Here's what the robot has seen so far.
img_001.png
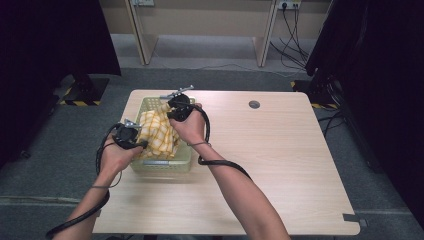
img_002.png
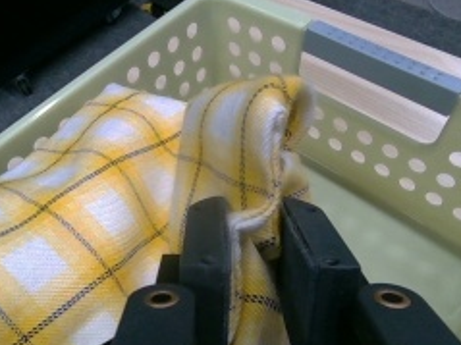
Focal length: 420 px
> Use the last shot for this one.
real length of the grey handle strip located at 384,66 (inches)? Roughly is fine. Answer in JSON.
{"answer_in": 3}
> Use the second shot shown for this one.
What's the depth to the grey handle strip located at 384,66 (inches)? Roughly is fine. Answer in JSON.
{"answer_in": 7}
